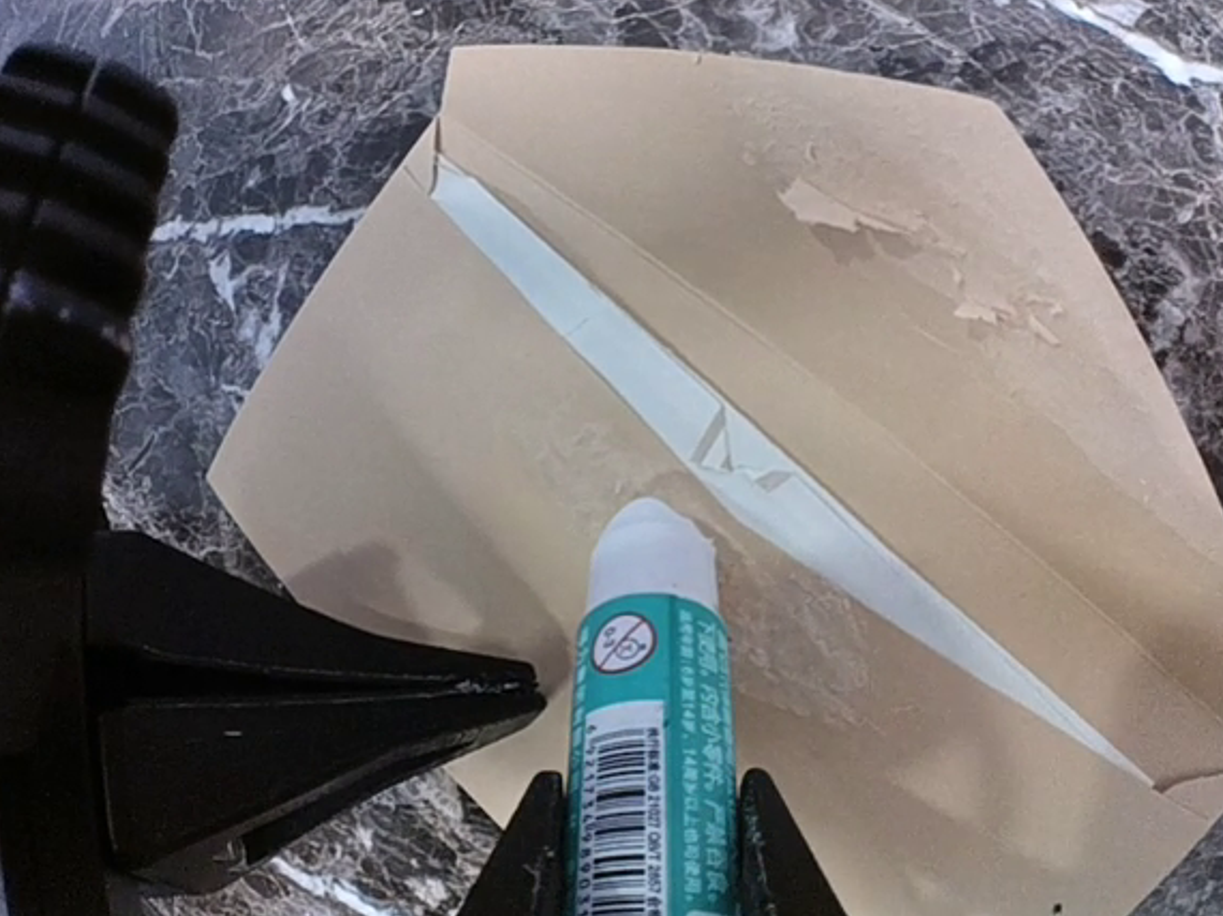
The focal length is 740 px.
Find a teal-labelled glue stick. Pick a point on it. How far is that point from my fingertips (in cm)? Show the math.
Where the fingertips would meet: at (650, 801), depth ≈ 9.4 cm
Teal-labelled glue stick: at (651, 792), depth ≈ 8.1 cm
Forward = object depth - fingertip depth = 8.1 - 9.4 = -1.3 cm
Right of the fingertips ≈ 0.0 cm
Down from the fingertips ≈ -0.8 cm
Straight-line distance = √(forward² + right² + down²) = √((-1.3)² + 0.0² + (-0.8)²) = 1.5 cm
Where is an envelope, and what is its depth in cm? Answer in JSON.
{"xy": [799, 303], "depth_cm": 12.9}
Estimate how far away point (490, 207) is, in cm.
15.1
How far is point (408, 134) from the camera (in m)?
0.162
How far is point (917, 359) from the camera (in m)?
0.121
